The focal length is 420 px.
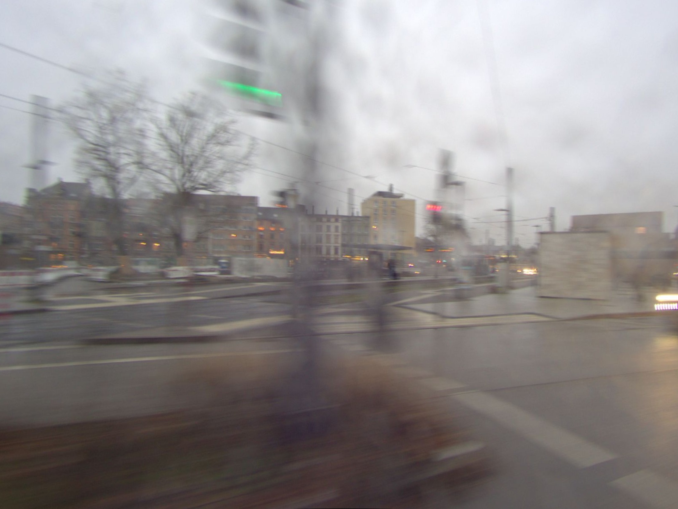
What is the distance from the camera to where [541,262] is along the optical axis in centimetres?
1886

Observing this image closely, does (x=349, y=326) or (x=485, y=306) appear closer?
(x=349, y=326)

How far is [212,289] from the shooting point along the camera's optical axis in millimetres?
20214

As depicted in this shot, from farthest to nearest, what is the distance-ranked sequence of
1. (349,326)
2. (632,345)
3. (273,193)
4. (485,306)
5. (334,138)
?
(485,306) → (273,193) → (349,326) → (632,345) → (334,138)

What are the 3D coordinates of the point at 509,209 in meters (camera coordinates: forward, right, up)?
(25.03, 10.27, 2.61)

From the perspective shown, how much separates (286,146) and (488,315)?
34.2ft

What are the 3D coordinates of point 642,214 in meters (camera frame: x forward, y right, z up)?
(47.34, 34.89, 4.41)

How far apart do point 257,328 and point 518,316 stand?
7.29 meters

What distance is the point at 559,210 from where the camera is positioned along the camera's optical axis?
1843 cm

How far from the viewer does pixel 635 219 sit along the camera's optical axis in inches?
1878

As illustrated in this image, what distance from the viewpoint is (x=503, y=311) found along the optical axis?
12.7m

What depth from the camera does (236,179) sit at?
1956 inches

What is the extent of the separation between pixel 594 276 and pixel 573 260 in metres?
1.02

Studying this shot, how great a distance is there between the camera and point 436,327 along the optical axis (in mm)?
11259

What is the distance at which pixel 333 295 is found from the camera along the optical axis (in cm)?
302

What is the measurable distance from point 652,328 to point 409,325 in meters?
5.80

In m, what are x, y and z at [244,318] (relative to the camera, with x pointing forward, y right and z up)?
(10.96, -2.46, -1.62)

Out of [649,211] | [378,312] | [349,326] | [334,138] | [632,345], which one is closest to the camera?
[334,138]

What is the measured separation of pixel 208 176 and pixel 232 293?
96.1 ft

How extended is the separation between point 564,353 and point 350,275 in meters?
18.5

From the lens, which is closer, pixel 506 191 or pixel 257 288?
pixel 257 288

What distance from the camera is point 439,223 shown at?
1182 cm

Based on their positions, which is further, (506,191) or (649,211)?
(649,211)
